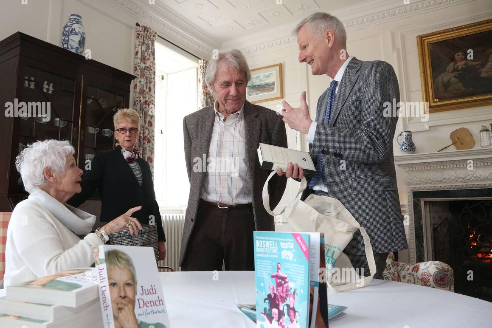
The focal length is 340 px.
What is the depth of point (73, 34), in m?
3.078
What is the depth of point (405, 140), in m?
4.105
